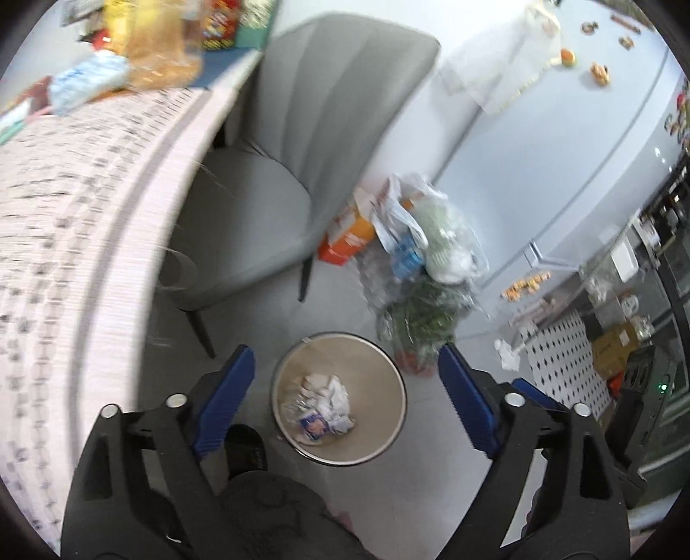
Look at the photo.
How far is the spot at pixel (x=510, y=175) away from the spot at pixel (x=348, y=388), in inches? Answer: 30.2 in
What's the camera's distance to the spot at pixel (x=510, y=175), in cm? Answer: 64.9 cm
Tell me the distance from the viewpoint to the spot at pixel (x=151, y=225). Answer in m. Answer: 0.129 m
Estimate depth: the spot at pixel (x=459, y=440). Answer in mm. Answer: 845 mm
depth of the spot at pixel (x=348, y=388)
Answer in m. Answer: 0.621 m
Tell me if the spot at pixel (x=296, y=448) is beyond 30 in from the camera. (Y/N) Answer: N
